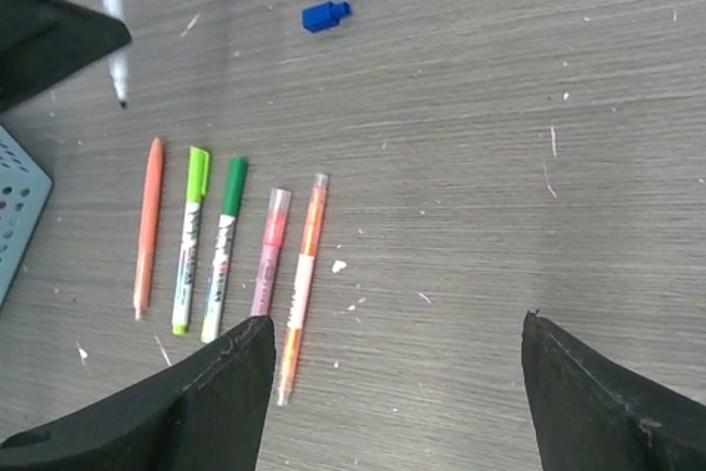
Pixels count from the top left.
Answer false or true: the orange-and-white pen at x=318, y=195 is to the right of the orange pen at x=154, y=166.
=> true
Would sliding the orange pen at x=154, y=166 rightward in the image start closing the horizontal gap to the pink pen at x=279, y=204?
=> yes
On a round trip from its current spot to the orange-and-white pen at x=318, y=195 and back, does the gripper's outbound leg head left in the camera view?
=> yes
